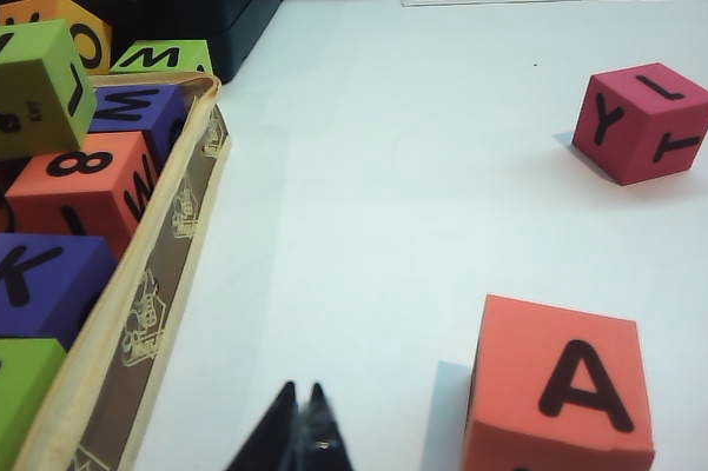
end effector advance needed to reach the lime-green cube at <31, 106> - 17.7 cm
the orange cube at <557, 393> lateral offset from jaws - Right: 7.2 cm
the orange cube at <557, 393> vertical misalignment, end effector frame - Down: 5.6 cm
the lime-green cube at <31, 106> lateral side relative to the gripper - Left
